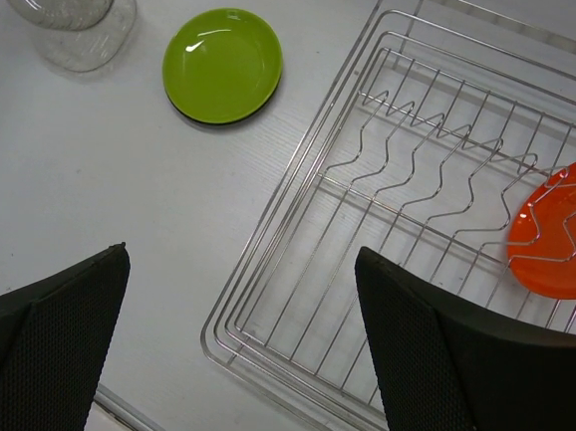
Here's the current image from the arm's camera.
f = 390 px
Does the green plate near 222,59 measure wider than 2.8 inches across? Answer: yes
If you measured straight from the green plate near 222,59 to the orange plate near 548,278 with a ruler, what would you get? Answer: 16.9 inches
